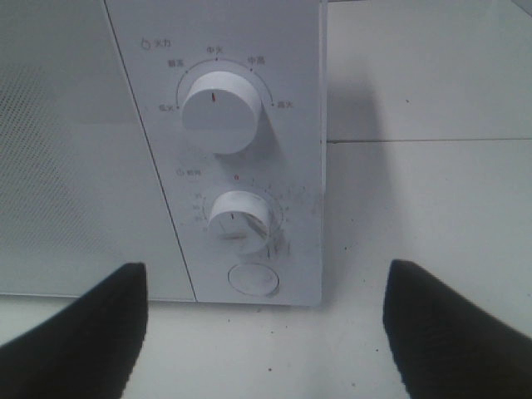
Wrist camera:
Increasing the gripper's distance from the microwave seen at (163, 120) requires a lateral move to the right.
Sliding the microwave seen at (163, 120) over to the round button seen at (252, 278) would move it in the image in this vertical direction: down.
With respect to the microwave seen at (163, 120), the round button is positioned to the right in the frame.
